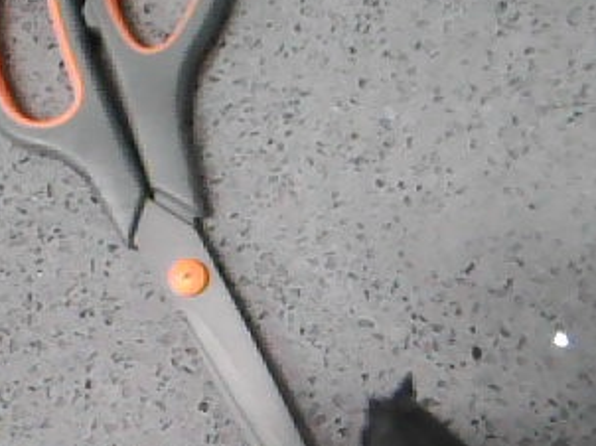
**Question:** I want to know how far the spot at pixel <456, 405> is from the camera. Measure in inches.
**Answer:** approx. 9.3 inches

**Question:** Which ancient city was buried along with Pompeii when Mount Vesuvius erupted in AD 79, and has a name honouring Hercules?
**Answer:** Herculaneum

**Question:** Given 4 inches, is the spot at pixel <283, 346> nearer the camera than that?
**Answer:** no

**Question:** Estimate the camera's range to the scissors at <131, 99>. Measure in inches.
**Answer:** approx. 10.1 inches

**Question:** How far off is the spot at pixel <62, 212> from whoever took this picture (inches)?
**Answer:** approx. 10.2 inches

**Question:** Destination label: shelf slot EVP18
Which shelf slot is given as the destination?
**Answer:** The destination is shelf slot EVP18.

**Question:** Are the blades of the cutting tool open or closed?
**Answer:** The blades are closed.

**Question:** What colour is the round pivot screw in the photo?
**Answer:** Orange

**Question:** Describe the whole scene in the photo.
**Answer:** A pair of scissors with grey and orange handles lies on a speckled grey surface, running from the upper left towards the bottom of the view. A dark shape with a pointed tip pokes in at the bottom edge. A small bright white spot shows on the right.

